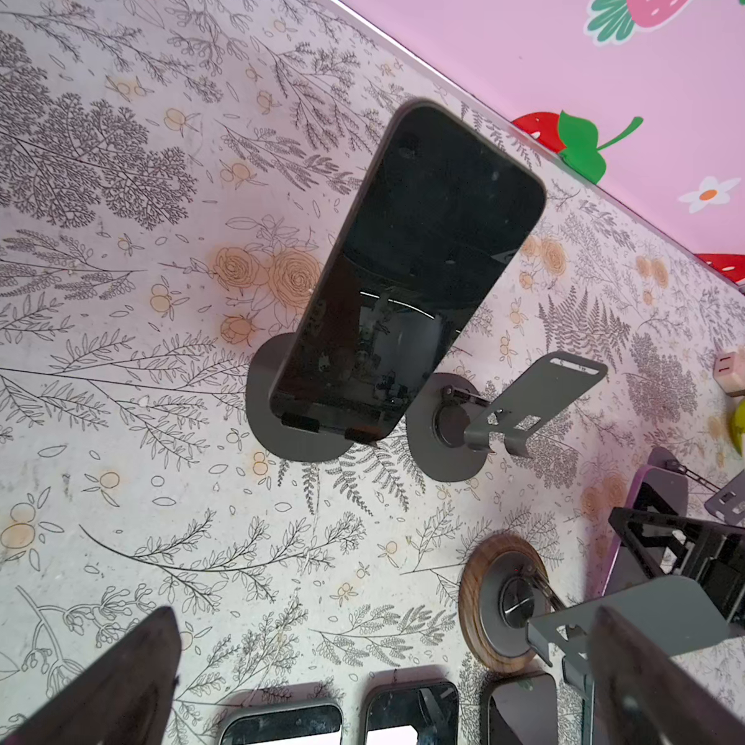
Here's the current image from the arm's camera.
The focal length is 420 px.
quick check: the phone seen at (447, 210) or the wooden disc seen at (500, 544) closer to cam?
the phone
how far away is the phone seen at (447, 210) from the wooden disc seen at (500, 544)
approx. 258 mm
